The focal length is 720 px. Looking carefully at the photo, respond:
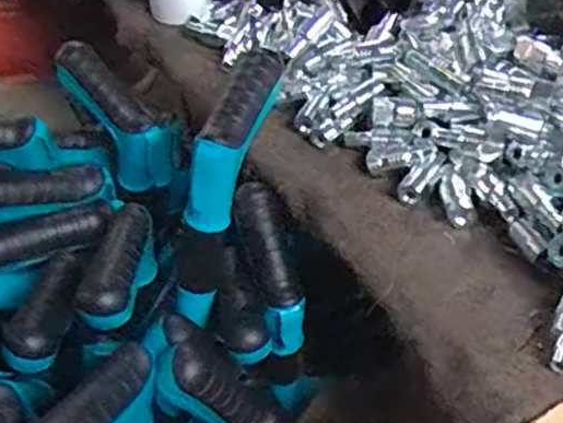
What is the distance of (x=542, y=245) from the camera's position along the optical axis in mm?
457

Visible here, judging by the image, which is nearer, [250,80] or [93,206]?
[250,80]

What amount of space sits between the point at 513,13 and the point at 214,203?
0.962 ft

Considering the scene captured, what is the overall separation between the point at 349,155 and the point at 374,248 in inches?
3.89

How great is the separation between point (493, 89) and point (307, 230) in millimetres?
168

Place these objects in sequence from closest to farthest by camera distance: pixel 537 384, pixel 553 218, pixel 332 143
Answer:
pixel 537 384, pixel 553 218, pixel 332 143

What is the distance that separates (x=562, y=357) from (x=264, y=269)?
0.744 ft

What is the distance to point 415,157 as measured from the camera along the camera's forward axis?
0.532 m

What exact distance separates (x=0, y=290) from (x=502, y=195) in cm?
40.2

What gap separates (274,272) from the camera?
54.1 cm

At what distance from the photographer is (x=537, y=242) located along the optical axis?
46.0 cm

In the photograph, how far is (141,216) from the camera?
0.525 metres

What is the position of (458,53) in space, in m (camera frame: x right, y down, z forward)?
(0.136, -0.121, 0.547)

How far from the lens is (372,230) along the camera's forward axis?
50.3 centimetres

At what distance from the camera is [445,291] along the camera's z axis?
465 mm

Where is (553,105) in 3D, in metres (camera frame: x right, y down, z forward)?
(0.184, -0.072, 0.481)

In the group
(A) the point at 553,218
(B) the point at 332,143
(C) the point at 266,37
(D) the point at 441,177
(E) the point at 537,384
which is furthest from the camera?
(C) the point at 266,37

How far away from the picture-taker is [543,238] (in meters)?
0.457

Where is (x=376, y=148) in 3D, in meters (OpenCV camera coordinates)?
(0.073, -0.049, 0.550)

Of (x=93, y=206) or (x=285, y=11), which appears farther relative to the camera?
(x=285, y=11)

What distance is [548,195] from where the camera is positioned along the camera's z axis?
0.466 meters

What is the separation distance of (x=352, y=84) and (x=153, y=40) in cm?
25.2

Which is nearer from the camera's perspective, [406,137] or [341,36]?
[406,137]
